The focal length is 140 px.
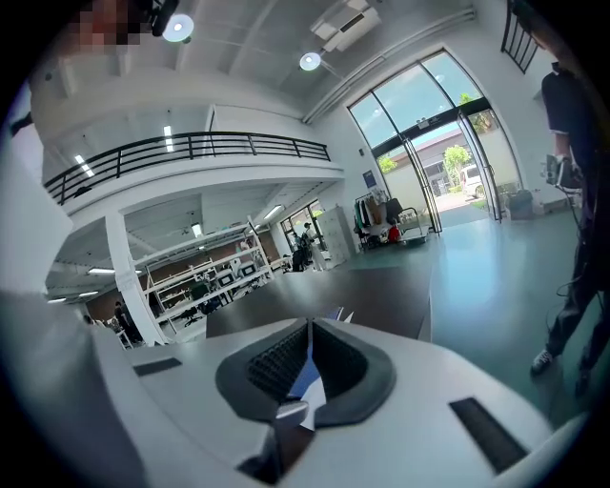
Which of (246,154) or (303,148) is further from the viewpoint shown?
(303,148)

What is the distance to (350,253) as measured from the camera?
4.443m

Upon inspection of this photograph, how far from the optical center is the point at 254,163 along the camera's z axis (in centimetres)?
233.8

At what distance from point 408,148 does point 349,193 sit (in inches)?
82.18

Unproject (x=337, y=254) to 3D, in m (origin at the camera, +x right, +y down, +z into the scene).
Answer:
(0.997, 0.228, 4.748)

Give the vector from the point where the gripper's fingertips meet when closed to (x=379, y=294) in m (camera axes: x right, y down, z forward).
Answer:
(0.279, 0.125, 0.391)

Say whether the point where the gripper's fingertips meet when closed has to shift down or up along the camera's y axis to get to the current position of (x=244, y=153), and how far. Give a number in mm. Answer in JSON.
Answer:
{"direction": "up", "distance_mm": 1975}

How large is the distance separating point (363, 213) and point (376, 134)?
2.336 metres

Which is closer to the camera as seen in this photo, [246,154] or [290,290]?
[290,290]

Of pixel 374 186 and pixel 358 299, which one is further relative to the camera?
pixel 374 186

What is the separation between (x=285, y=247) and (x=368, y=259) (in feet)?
10.155

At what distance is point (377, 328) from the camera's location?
343 mm

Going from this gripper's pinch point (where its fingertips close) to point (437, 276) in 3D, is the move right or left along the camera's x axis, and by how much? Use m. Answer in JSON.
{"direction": "right", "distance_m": 1.699}

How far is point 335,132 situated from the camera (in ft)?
12.265

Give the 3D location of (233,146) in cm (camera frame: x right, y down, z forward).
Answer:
(-149.8, -203.9, 234.5)

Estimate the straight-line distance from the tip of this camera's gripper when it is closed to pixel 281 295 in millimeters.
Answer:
833

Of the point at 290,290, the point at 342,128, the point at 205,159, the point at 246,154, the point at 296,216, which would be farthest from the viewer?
the point at 296,216

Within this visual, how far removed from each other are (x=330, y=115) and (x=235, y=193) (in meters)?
3.872

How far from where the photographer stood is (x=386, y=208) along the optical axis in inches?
130.44

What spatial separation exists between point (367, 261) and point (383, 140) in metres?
3.332

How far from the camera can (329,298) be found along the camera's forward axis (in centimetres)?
63.0

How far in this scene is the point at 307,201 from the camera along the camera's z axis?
5342 mm

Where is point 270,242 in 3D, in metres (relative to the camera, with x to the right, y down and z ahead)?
(-1.471, -0.180, 5.417)

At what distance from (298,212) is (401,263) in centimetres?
421.1

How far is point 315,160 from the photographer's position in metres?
3.372

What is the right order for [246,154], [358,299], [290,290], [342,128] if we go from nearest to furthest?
[358,299], [290,290], [246,154], [342,128]

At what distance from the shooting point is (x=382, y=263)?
9.024 feet
